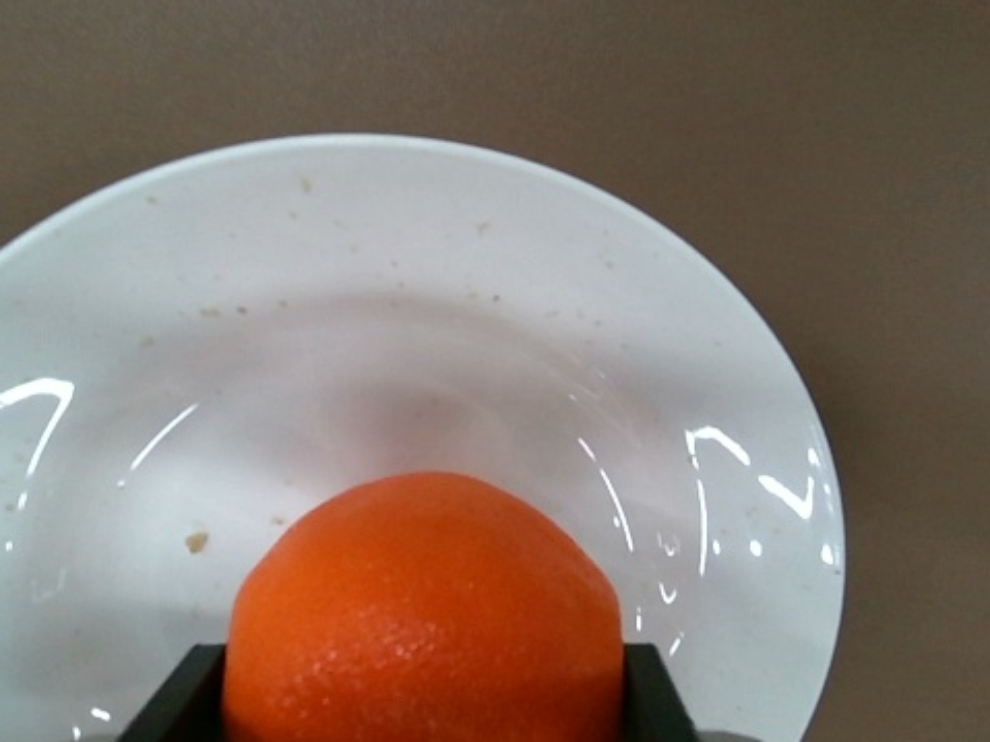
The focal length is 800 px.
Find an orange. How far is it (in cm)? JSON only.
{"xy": [424, 662], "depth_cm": 12.2}
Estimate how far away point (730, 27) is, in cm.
18.9
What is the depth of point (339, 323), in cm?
17.7
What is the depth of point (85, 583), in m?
0.187
